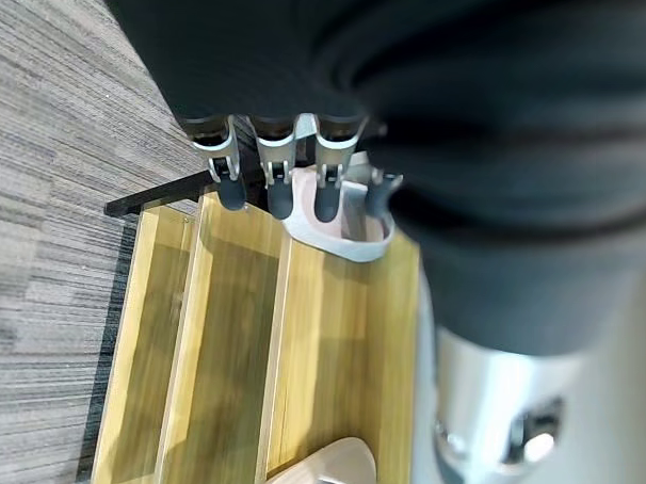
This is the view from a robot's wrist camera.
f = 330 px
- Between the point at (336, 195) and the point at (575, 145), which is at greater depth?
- the point at (336, 195)
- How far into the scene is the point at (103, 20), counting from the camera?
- approx. 696 mm
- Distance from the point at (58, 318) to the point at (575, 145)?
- approx. 768 mm
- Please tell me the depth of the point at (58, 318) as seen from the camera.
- approx. 601 mm
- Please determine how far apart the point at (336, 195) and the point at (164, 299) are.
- approx. 588 mm
